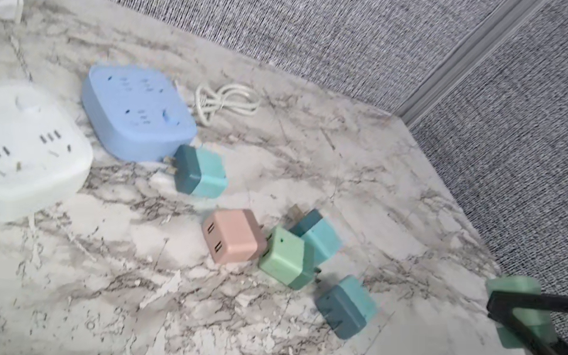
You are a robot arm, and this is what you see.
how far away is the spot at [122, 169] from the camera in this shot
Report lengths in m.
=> About 0.336 metres.
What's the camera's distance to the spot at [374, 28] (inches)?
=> It's 30.2 inches away.
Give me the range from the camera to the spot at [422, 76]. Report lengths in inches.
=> The spot at [422, 76] sits about 35.6 inches away.
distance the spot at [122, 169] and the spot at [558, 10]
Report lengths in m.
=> It's about 0.797 metres.
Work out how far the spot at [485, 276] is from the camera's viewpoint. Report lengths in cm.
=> Approximately 66.0 centimetres.
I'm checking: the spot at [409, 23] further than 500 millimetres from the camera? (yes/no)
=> Yes.
